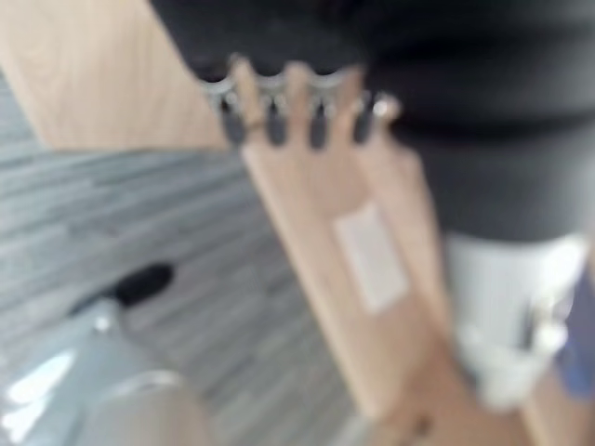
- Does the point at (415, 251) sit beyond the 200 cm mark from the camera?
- Nope
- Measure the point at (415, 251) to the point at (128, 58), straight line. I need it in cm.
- 65.5 cm
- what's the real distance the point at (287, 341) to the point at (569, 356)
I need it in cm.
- 45.4 cm
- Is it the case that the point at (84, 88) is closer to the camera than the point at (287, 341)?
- Yep
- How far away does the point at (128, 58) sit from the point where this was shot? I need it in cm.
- 32.5 cm
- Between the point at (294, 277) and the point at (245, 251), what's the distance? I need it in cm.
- 12.5 cm
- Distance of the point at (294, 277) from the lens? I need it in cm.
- 66.2 cm
